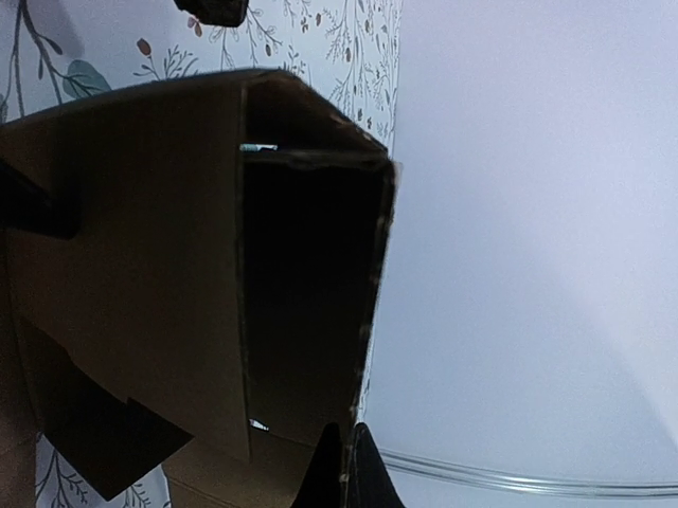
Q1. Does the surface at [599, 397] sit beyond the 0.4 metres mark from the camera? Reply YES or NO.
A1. YES

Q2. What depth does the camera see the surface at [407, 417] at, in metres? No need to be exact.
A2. 0.67 metres

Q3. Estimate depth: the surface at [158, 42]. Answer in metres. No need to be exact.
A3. 0.12 metres

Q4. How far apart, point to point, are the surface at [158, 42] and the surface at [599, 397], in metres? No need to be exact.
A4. 0.78 metres

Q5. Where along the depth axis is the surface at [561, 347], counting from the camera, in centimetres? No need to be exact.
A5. 53 centimetres

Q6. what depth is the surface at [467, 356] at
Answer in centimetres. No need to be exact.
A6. 60 centimetres

